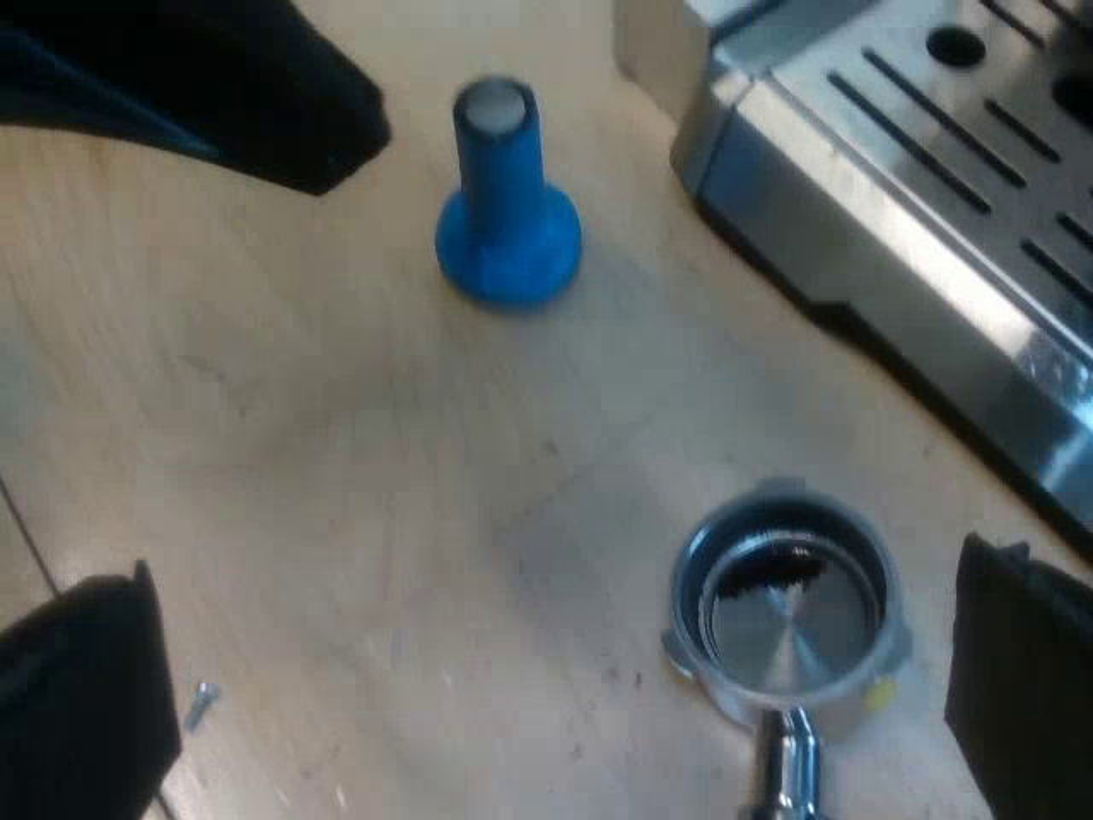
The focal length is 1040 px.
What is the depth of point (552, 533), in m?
0.32
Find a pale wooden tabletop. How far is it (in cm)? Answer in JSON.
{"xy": [427, 513], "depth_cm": 32.4}
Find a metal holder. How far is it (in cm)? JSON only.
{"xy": [786, 615], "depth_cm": 29.5}
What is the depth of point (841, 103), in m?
0.32
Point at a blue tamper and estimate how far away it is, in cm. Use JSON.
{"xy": [504, 197], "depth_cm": 32.2}
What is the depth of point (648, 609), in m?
0.31
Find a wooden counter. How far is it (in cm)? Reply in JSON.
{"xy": [376, 496], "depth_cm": 32.6}
